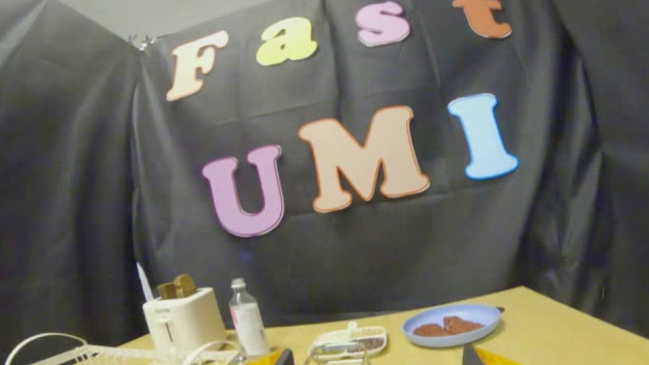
(1) If I'm looking through this camera, how far away is the spot at pixel (341, 338)?
(A) 1.98m
(B) 0.37m
(C) 0.64m
(D) 1.13m
Solution: C
(2) Estimate the real-world distance between the spot at pixel (610, 159) and the spot at pixel (323, 3).
(A) 0.69m
(B) 1.23m
Solution: B
(3) Depth check: which is nearer the camera, the spot at pixel (427, 80) or the spot at pixel (637, 324)?
(A) the spot at pixel (427, 80)
(B) the spot at pixel (637, 324)
Solution: B
(4) What is the Euclidean distance between the spot at pixel (637, 324) and the spot at pixel (427, 80)?
(A) 0.40m
(B) 0.67m
(C) 1.87m
(D) 1.12m
Solution: D
(5) Of the spot at pixel (610, 159) and the spot at pixel (323, 3), which sits deeper in the scene?
(A) the spot at pixel (323, 3)
(B) the spot at pixel (610, 159)
Solution: A
